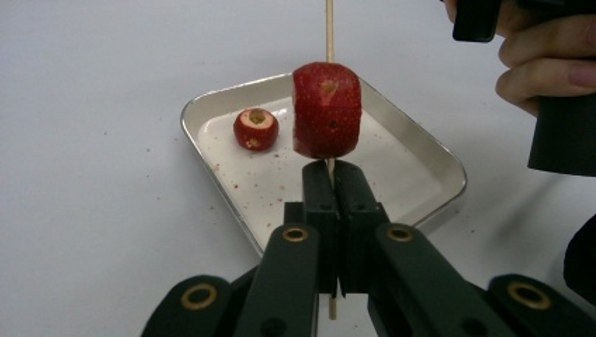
<question>Roughly how far is the metal tray located at (415, 173) from the red cored fruit located at (255, 124) in the actual scene (inches)? Roughly is fine. Digits only.</question>
<answer>5</answer>
<question>I'd like to know the width of the red cored fruit located at (255, 124). (Unit: inches) Roughly is fine. Digits only.</question>
<answer>1</answer>
